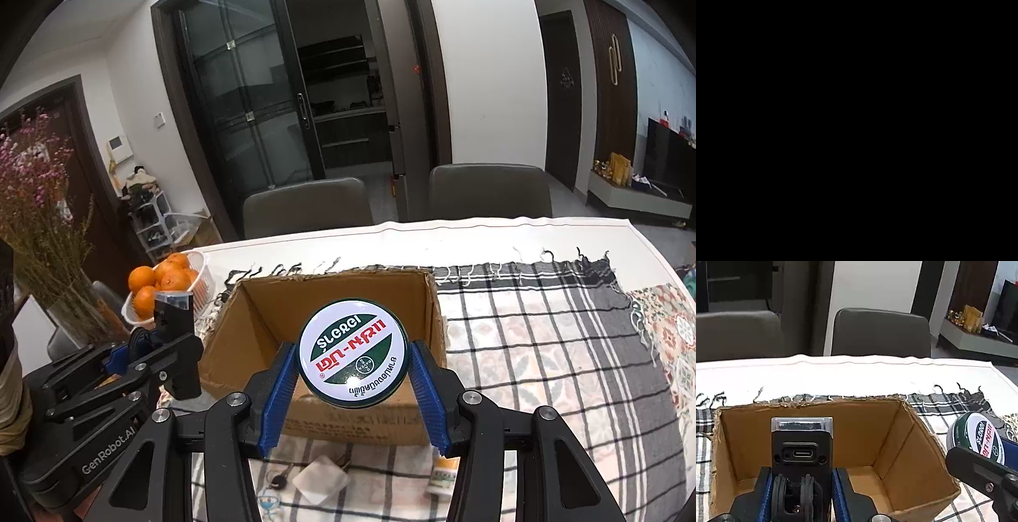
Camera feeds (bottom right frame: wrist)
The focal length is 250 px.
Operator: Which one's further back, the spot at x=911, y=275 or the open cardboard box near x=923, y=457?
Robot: spot at x=911, y=275
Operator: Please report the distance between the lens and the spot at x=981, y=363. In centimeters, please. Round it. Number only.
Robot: 92
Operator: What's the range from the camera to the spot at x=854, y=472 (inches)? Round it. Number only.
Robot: 15
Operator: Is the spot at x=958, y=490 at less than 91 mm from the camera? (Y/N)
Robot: N
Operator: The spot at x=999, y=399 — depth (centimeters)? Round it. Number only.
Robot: 73
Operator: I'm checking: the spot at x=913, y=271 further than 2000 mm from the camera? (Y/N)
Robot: N
